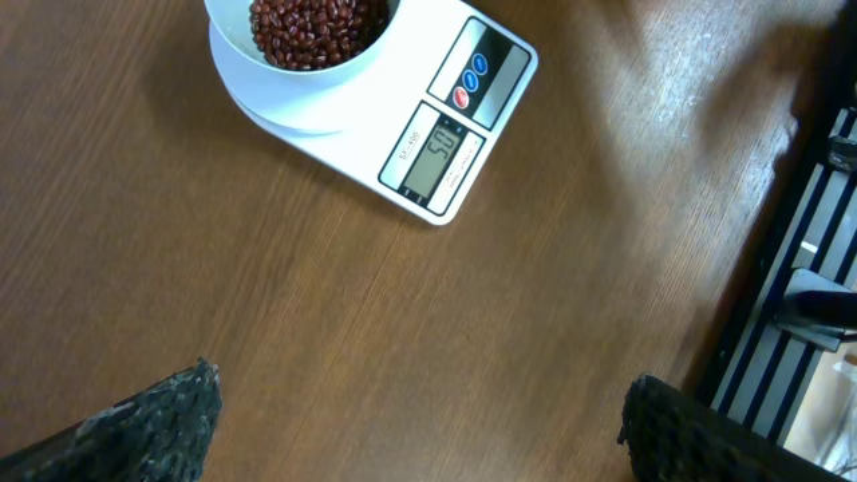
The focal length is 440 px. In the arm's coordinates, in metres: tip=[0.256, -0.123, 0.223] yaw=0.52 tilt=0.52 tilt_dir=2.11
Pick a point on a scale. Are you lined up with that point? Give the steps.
Scale: pixel (403, 127)
Spot straight below the gripper: (431, 306)
Offset right in the picture ≈ -0.020 m
Offset up in the picture ≈ 0.129 m
Picture right, in the arm's axes = (cos(yaw), sin(yaw)) = (cos(0.52), sin(0.52)) = (0.868, 0.497)
Picture up, in the arm's axes = (-sin(yaw), cos(yaw)) = (-0.497, 0.868)
Move = offset right × picture right + offset up × picture up = -0.020 × (0.868, 0.497) + 0.129 × (-0.497, 0.868) = (-0.081, 0.102) m
New position = tip + move = (0.256, -0.123) + (-0.081, 0.102) = (0.175, -0.021) m
Length of the move = √((-0.081)² + 0.102²) = 0.130 m
Lined up (within 0.02 m)? 0.130 ≥ 0.02, so no
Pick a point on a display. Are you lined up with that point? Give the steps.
Display: pixel (438, 151)
Spot straight below the gripper: (431, 306)
Offset right in the picture ≈ 0.005 m
Offset up in the picture ≈ 0.113 m
Picture right, in the arm's axes = (cos(yaw), sin(yaw)) = (cos(0.52), sin(0.52)) = (0.868, 0.497)
Picture up, in the arm's axes = (-sin(yaw), cos(yaw)) = (-0.497, 0.868)
Move = offset right × picture right + offset up × picture up = 0.005 × (0.868, 0.497) + 0.113 × (-0.497, 0.868) = (-0.052, 0.101) m
New position = tip + move = (0.256, -0.123) + (-0.052, 0.101) = (0.204, -0.022) m
Length of the move = √((-0.052)² + 0.101²) = 0.114 m
Lined up (within 0.02 m)? 0.114 ≥ 0.02, so no
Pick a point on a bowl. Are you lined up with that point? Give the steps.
Bowl: pixel (228, 22)
Spot straight below the gripper: (431, 306)
Offset right in the picture ≈ -0.125 m
Offset up in the picture ≈ 0.178 m
Picture right, in the arm's axes = (cos(yaw), sin(yaw)) = (cos(0.52), sin(0.52)) = (0.868, 0.497)
Picture up, in the arm's axes = (-sin(yaw), cos(yaw)) = (-0.497, 0.868)
Move = offset right × picture right + offset up × picture up = -0.125 × (0.868, 0.497) + 0.178 × (-0.497, 0.868) = (-0.197, 0.092) m
New position = tip + move = (0.256, -0.123) + (-0.197, 0.092) = (0.059, -0.031) m
Length of the move = √((-0.197)² + 0.092²) = 0.217 m
Lined up (within 0.02 m)? 0.217 ≥ 0.02, so no
